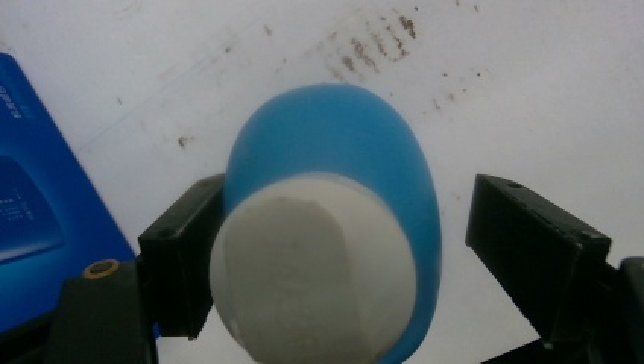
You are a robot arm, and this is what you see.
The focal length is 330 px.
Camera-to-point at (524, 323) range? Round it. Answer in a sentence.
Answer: I'd say 24 centimetres.
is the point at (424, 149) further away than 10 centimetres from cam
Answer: Yes.
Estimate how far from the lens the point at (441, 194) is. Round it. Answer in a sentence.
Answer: It's about 23 centimetres away.
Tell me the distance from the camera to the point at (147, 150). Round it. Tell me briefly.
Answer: About 25 centimetres from the camera.
